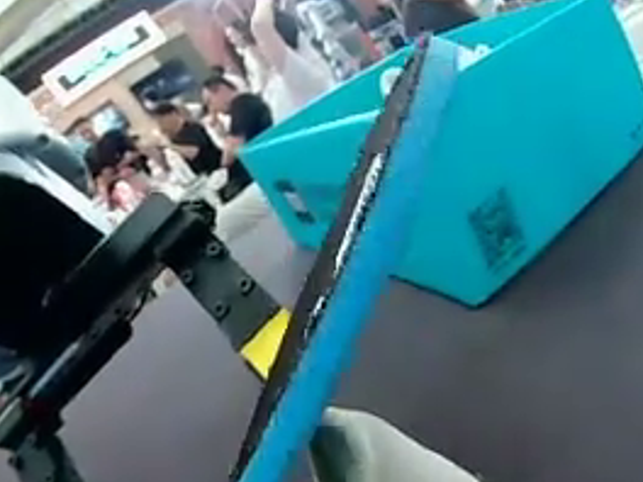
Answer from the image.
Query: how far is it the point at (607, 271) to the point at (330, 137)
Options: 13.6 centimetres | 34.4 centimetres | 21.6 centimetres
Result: 21.6 centimetres
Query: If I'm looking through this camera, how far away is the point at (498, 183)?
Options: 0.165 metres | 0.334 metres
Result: 0.334 metres
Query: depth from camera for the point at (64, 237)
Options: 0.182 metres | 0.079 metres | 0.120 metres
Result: 0.182 metres
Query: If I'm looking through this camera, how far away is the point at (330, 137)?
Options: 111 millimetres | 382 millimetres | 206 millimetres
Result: 382 millimetres
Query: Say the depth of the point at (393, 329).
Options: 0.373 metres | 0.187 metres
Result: 0.373 metres
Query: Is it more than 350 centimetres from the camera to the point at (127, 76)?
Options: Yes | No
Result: Yes
